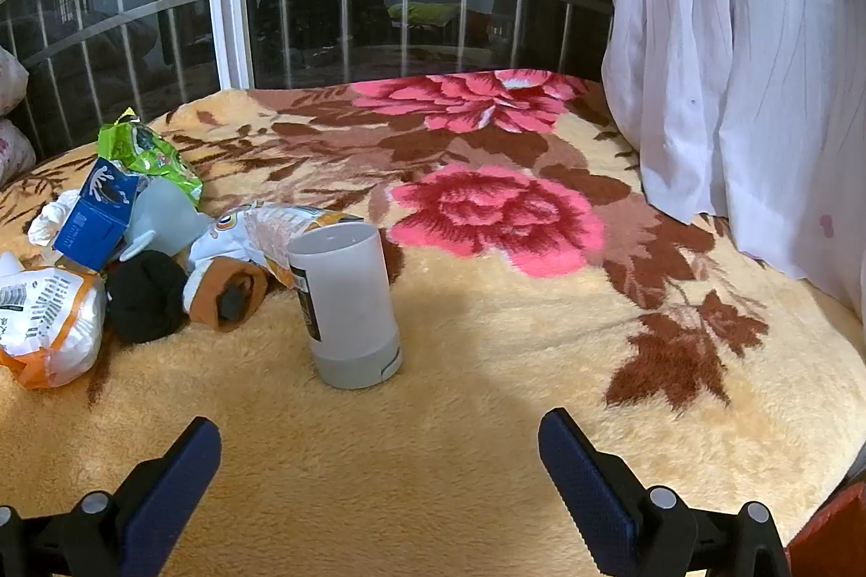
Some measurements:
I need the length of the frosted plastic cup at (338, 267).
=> Approximately 0.085 meters.
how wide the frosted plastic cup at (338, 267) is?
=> Approximately 0.043 meters.
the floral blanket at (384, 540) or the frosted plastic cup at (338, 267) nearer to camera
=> The floral blanket.
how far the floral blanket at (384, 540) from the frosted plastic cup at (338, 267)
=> Approximately 0.120 meters.
